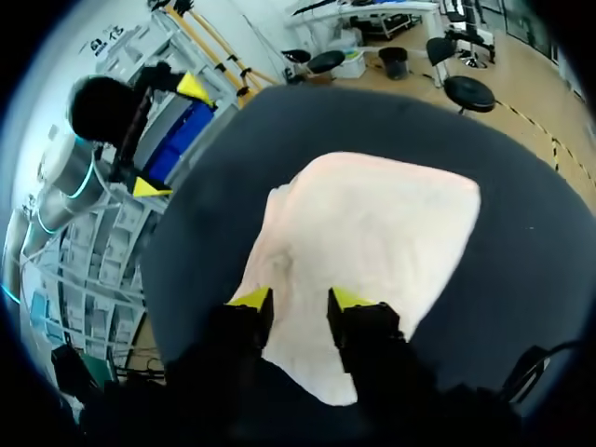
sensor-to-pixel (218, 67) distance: 112.0 cm
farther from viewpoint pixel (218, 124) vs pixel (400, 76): pixel (218, 124)
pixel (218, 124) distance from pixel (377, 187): 184.2 cm
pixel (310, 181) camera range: 18.5 cm
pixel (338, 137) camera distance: 25.9 cm
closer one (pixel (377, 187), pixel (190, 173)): pixel (377, 187)
